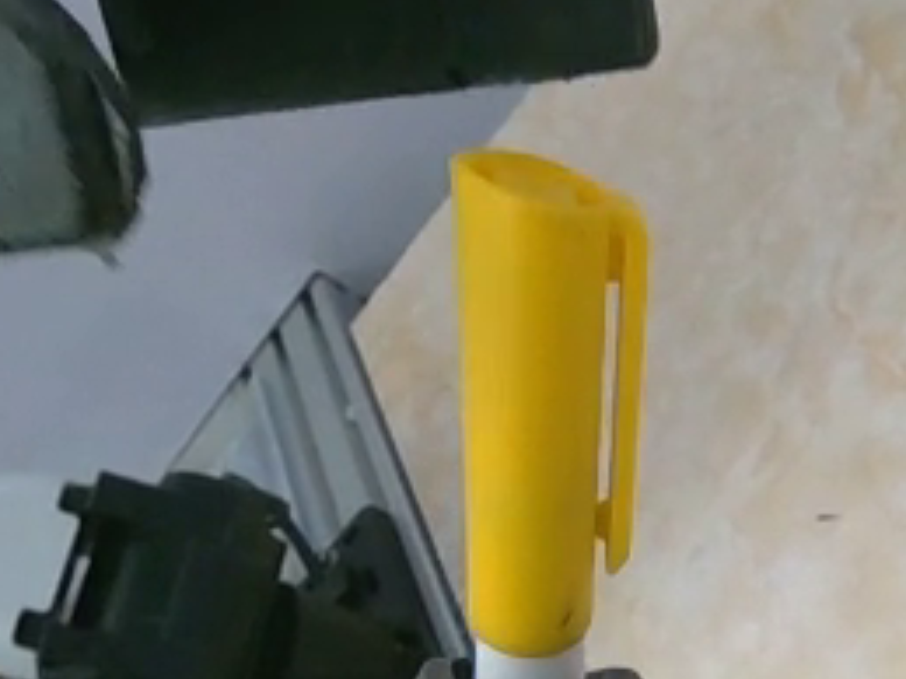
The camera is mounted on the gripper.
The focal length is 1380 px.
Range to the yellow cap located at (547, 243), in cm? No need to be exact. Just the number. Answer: 10
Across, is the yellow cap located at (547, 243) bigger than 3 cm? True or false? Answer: false
